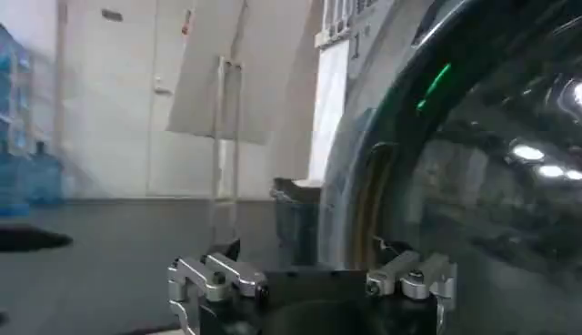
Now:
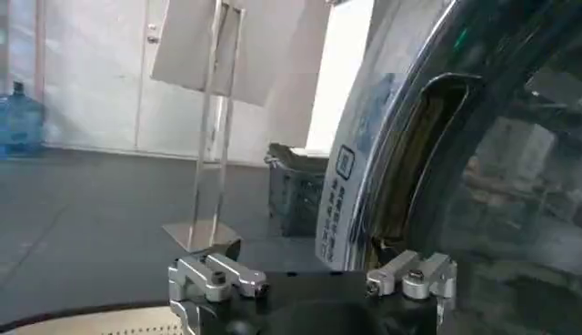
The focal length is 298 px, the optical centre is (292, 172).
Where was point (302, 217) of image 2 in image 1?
[311, 244]
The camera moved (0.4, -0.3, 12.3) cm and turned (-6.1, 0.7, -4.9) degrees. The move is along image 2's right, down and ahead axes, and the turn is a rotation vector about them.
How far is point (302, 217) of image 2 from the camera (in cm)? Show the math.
Same point in image 1: (311, 244)
Lens distortion: small
With the camera's turn undone = (311, 244) rotated by (6.1, -0.7, 4.9) degrees = (302, 212)
Shift in y = 212 - 217 = -5 px, too small to triangulate
Depth ≈ 160.5 cm
